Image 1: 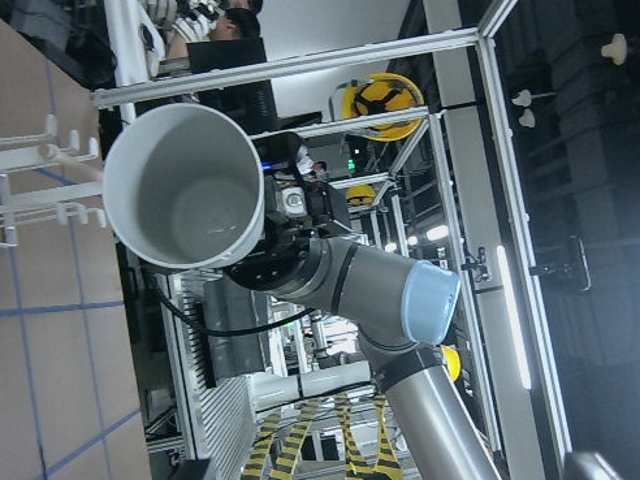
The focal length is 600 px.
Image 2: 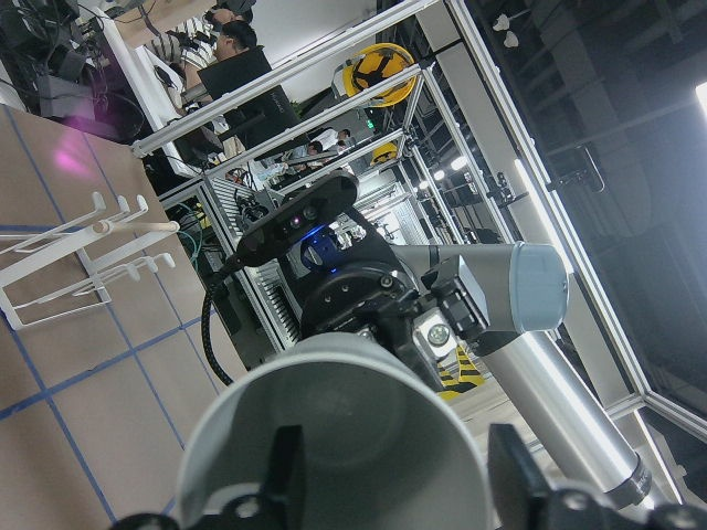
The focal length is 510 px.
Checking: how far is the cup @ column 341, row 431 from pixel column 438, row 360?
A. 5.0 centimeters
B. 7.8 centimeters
A
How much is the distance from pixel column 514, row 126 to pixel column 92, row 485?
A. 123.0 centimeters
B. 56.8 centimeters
A
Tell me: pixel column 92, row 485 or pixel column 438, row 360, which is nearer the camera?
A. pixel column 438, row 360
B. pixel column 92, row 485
A
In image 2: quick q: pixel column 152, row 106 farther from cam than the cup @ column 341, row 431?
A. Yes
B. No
A
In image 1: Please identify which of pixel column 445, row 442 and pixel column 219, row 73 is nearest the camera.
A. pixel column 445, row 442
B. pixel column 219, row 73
A
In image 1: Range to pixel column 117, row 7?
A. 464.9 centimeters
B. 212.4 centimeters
B
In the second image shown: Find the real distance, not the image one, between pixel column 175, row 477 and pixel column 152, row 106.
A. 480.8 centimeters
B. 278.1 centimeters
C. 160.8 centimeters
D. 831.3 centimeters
C
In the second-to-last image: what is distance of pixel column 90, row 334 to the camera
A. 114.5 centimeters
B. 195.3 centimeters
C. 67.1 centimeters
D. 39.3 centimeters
A
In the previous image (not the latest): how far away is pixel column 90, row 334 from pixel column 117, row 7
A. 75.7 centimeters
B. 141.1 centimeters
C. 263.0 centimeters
B
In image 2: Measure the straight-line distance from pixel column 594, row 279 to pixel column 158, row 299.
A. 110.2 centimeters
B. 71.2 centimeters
A
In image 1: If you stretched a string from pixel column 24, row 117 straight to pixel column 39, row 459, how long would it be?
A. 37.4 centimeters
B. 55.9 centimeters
B
